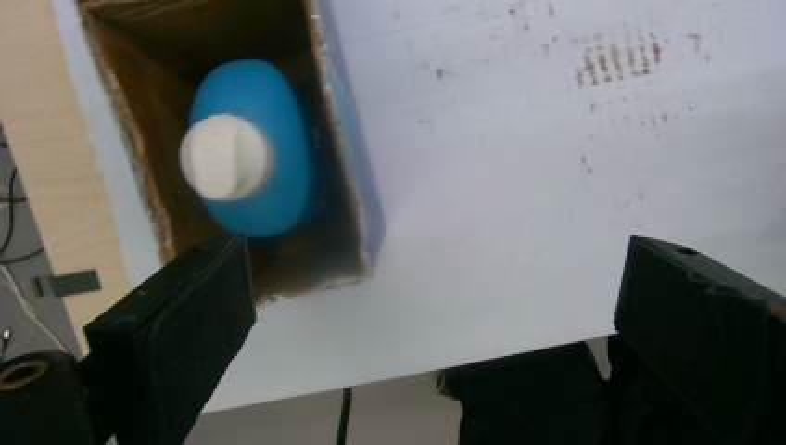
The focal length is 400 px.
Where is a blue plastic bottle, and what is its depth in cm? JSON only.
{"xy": [247, 152], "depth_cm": 15.0}
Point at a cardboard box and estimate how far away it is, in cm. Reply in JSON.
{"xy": [162, 41], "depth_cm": 22.3}
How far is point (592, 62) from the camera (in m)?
0.334
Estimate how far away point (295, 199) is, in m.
0.183
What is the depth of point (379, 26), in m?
0.330
